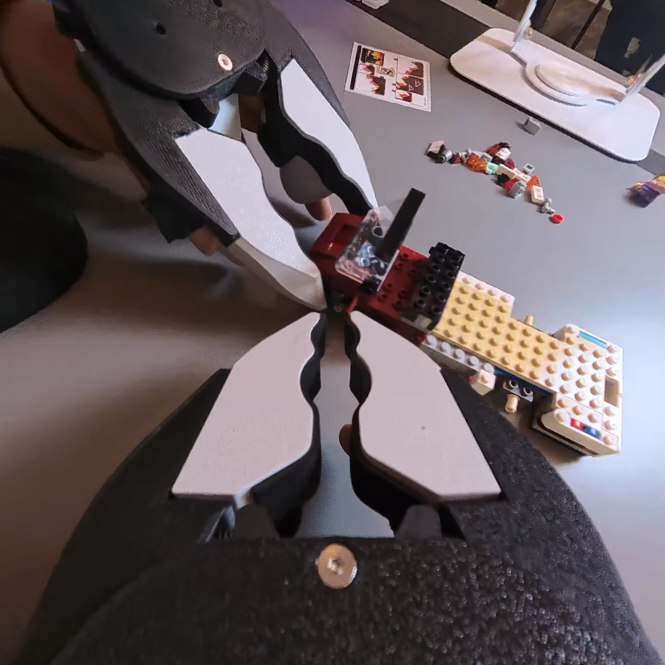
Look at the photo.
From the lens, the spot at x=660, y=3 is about 107.7 cm away.
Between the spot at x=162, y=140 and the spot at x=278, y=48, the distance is 7.5 cm.
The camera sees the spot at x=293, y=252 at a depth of 15.1 cm.
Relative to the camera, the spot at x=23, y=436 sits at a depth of 13.9 cm.
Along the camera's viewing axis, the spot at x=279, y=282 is 15.4 cm out.
